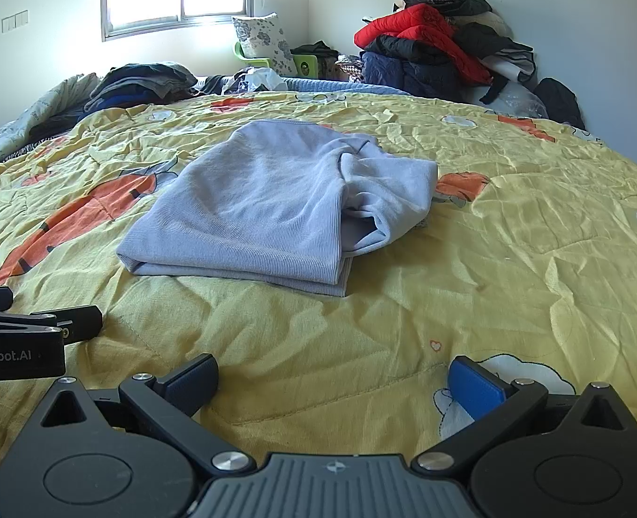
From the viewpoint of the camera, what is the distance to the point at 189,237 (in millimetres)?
189

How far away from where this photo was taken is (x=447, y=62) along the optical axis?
130.5 centimetres

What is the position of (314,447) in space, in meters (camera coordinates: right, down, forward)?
(-0.002, 0.069, 0.114)

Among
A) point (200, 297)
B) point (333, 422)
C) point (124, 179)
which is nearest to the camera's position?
point (333, 422)

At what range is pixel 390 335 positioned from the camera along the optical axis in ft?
0.509

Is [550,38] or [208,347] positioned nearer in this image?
[208,347]

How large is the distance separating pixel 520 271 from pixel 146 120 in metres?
0.693

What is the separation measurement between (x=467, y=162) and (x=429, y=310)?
257 millimetres

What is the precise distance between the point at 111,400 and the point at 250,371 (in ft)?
0.236

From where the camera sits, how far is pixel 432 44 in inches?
49.82

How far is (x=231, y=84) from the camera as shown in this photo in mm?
875

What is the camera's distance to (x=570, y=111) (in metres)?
1.333

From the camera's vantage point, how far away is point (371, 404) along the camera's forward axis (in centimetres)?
12.9

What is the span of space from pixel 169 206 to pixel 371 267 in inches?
5.26

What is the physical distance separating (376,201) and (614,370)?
0.531 ft

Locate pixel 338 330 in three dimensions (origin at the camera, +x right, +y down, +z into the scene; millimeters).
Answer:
(9, 32, 157)

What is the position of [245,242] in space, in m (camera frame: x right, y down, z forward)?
(-0.040, -0.009, 0.189)

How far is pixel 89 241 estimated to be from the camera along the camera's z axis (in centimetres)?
23.3

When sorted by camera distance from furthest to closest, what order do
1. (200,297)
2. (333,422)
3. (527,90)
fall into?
(527,90), (200,297), (333,422)

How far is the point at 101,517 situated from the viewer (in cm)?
3.4

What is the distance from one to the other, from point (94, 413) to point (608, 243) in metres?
0.339

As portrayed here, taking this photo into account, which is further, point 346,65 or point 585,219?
point 346,65

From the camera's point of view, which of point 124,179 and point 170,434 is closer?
point 170,434
